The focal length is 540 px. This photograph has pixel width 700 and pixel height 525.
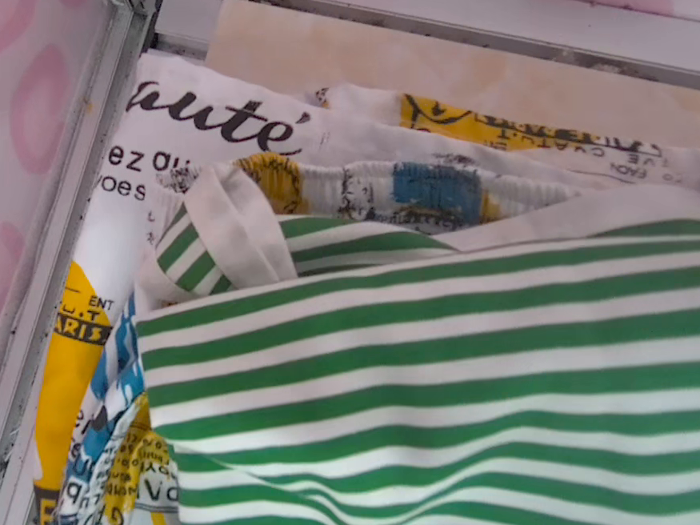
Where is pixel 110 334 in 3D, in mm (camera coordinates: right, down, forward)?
(-84, 24, 174)

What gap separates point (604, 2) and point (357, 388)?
20.8 cm

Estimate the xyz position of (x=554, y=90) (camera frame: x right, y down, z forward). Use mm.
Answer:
(76, -63, 247)

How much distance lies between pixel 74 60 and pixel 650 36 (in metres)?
0.255

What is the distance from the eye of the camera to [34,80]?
22.5 centimetres

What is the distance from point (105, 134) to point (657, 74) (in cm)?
24.0

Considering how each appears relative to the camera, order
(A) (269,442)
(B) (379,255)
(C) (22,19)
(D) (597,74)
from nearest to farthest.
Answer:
(A) (269,442) < (B) (379,255) < (C) (22,19) < (D) (597,74)

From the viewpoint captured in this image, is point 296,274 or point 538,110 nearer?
point 296,274

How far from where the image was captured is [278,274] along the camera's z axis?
0.150 m

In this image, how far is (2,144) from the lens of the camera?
0.699 ft

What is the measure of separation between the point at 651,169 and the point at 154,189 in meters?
0.186

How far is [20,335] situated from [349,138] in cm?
18.5

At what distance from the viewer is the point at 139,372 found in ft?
0.505

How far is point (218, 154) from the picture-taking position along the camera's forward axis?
0.687ft

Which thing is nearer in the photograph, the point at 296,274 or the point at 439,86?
the point at 296,274

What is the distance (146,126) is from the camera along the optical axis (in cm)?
20.3

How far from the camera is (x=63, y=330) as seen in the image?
0.587 ft

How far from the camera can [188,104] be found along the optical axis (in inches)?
8.26

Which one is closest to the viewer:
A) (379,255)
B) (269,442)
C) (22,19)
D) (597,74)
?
(269,442)

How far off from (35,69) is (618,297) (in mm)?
238

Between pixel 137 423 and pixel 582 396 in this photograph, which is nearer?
pixel 582 396

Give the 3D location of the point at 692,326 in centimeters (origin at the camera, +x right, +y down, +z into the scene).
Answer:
(7.4, 1.4, 14.8)

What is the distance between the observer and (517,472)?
0.472 feet
